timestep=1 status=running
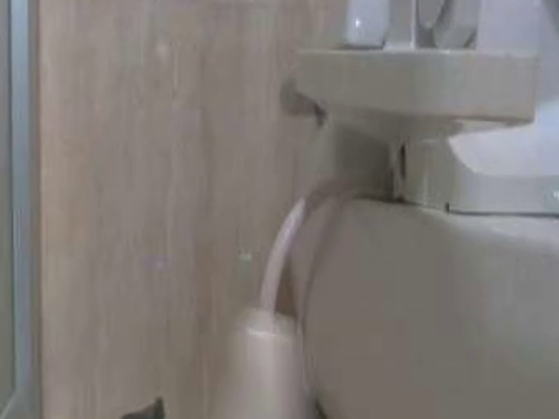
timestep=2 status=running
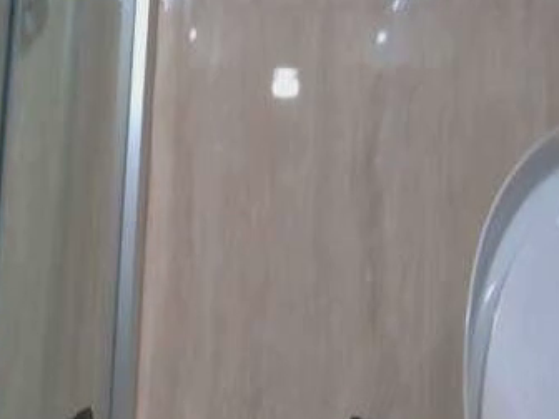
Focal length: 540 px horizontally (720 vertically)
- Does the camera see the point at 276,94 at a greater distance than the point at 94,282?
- Yes.
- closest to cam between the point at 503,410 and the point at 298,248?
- The point at 503,410 is closer to the camera.
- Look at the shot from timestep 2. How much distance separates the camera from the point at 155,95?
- The camera is 76.4 cm from the point at 155,95.
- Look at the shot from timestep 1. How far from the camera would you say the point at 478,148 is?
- 41.3 cm or so.
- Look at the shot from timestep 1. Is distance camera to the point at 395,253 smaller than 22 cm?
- No.
